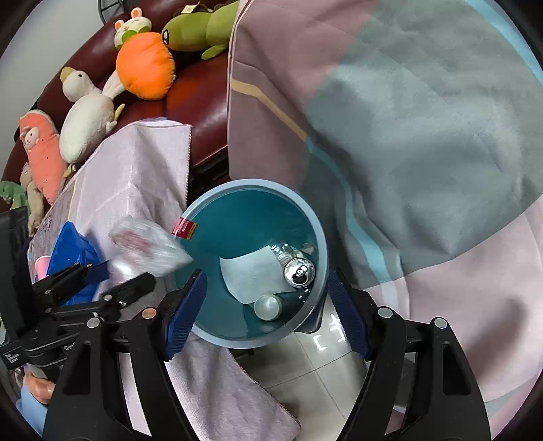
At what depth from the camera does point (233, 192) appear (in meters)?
0.314

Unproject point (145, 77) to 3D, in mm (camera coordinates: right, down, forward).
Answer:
(-443, -509, 522)

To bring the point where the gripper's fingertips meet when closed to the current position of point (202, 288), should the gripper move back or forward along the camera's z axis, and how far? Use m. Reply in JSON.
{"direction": "back", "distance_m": 0.027}

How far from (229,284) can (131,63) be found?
834mm

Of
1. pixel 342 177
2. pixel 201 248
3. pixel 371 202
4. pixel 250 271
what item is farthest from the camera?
pixel 250 271

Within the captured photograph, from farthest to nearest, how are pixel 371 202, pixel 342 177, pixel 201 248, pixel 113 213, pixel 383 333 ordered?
pixel 201 248 → pixel 113 213 → pixel 342 177 → pixel 371 202 → pixel 383 333

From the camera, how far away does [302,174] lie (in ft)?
0.831

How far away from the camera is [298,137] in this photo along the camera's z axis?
20.0cm

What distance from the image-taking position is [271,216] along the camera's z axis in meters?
0.357

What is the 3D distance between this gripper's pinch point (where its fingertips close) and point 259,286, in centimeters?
26.9

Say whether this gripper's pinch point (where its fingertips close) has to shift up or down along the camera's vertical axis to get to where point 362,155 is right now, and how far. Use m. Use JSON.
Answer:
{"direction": "up", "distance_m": 0.078}

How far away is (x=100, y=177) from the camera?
13.15 inches

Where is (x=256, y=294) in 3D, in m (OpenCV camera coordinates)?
(-0.024, 0.146, 0.385)

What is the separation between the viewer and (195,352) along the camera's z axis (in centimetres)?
21.8

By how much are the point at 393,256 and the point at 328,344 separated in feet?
1.762

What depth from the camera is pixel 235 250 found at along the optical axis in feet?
1.310

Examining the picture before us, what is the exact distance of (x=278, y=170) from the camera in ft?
0.959

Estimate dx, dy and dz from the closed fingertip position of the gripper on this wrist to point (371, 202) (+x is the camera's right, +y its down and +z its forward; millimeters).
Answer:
(72, -48, 6)

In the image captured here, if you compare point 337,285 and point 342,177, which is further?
point 342,177

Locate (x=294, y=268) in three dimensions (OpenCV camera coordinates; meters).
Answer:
(0.046, 0.088, 0.359)

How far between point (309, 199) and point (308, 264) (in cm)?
13.2

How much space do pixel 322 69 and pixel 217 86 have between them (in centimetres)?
46.8

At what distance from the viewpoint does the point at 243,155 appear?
30.9cm

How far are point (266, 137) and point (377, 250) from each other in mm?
191

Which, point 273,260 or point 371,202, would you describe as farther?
point 273,260

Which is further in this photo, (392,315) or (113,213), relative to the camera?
(113,213)

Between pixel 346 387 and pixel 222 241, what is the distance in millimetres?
594
